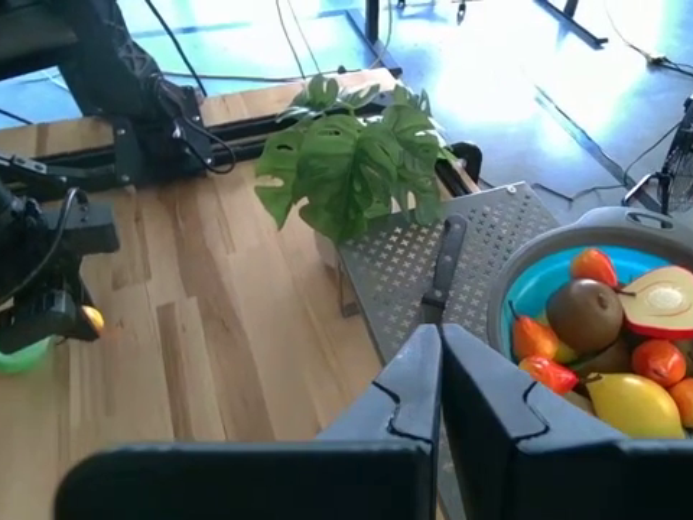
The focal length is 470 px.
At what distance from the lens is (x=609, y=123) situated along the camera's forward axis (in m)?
2.185

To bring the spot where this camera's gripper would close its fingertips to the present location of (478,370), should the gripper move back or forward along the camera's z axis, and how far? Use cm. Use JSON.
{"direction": "back", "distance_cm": 3.0}

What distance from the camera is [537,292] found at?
0.323 meters

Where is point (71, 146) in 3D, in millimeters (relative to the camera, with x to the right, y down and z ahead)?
(-402, -167, 733)

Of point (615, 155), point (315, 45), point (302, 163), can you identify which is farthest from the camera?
point (315, 45)

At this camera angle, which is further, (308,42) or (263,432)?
(308,42)

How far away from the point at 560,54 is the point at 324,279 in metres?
2.713

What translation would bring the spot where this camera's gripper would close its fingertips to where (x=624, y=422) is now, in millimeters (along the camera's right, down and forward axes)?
(145, 80, 157)

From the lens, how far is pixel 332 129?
0.405 meters

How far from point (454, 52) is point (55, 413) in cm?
268.1

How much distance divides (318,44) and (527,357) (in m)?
2.671

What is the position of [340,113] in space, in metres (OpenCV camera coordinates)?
(-0.005, -0.139, 0.445)

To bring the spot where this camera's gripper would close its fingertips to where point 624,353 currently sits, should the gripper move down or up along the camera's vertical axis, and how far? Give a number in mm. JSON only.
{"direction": "down", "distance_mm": 44}

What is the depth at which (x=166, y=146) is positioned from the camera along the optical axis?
662mm

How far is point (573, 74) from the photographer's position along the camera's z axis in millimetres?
2479

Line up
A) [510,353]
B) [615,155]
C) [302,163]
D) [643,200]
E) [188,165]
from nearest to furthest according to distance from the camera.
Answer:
[510,353]
[302,163]
[188,165]
[643,200]
[615,155]

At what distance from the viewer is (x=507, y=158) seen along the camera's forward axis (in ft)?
6.682

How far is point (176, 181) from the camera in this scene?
687 mm

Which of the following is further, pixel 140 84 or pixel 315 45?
pixel 315 45

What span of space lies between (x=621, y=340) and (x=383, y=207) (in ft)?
0.704

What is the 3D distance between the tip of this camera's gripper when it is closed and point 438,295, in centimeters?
28.0

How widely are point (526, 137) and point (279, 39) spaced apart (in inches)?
58.38

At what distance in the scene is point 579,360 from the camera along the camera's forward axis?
302mm

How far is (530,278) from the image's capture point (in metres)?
0.324

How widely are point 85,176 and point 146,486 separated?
2.356 feet

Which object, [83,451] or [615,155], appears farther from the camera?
[615,155]

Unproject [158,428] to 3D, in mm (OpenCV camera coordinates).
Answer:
(-178, 160, 466)
